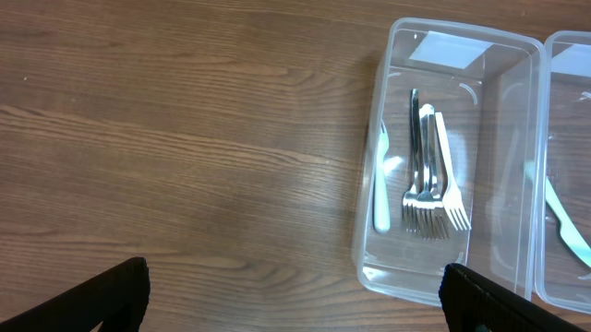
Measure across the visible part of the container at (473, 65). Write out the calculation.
Real span: about 31.9 cm
Edge pixels: (437, 304), (474, 26)
Apparent span = sqrt((474 - 437)^2 + (304 - 26)^2) = 280 px
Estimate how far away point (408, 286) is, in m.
0.40
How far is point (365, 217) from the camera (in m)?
0.38
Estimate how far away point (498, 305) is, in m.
0.07
